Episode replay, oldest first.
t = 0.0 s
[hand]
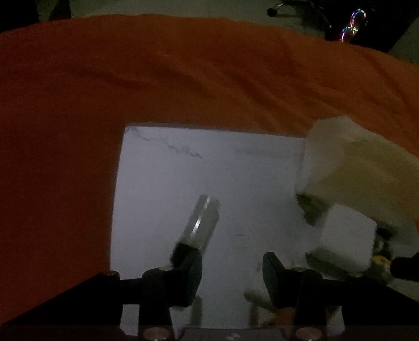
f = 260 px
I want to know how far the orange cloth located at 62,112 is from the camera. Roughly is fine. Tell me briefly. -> It's 304mm away.
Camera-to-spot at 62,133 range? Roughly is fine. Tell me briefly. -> The spot at 62,133 sits about 288mm away.
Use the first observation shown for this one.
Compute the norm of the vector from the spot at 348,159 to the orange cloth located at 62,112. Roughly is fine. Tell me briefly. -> Around 341mm, point to point.
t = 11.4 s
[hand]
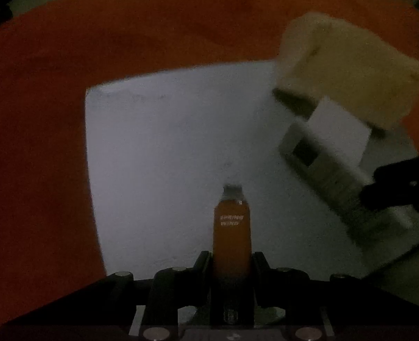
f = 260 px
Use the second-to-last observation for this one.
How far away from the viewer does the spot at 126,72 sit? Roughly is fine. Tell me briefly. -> I'd say 353mm.
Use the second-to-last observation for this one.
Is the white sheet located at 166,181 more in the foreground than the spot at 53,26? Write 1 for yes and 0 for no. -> 1
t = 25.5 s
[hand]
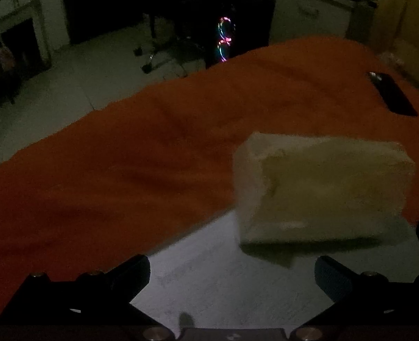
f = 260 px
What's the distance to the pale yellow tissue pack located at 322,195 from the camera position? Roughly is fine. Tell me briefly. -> Depth: 167mm.
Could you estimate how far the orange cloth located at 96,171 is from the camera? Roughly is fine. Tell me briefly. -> Looks like 325mm.
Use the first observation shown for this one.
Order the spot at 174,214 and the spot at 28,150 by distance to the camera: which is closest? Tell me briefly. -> The spot at 174,214, by the look of it.
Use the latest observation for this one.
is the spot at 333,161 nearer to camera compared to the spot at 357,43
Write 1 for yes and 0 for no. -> 1
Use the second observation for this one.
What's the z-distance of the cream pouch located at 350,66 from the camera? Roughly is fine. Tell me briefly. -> Depth: 194mm.
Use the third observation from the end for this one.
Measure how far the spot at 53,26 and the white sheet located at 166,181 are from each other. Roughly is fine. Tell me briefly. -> Roughly 450mm in a straight line.
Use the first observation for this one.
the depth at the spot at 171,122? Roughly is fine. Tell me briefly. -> 321mm.
